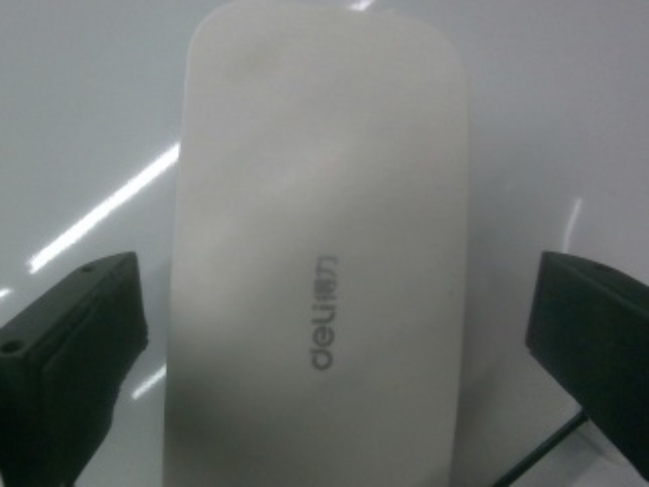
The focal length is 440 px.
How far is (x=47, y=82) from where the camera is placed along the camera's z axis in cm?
10.2

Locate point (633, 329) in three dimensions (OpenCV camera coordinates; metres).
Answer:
(0.048, 0.013, 0.072)

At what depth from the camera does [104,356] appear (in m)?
0.073

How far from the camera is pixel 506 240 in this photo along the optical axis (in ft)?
0.416

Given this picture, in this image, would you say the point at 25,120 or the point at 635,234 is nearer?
the point at 25,120

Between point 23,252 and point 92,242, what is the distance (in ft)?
0.054

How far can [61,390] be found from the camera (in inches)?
2.42

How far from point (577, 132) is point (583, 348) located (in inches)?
2.93

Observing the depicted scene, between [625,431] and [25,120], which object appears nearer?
[625,431]

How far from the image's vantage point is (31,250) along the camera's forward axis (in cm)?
10.2

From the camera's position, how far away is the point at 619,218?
0.134 m

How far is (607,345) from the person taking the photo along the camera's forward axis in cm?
7.6

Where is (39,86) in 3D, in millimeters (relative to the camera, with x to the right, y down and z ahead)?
(-70, -38, 102)

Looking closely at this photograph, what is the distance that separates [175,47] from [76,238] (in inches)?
2.12

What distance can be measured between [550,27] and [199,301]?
121 millimetres

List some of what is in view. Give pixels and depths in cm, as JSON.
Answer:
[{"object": "glossy whiteboard", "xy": [13, 122], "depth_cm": 10.1}]

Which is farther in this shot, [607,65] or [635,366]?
[607,65]

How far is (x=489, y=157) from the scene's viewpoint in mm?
125
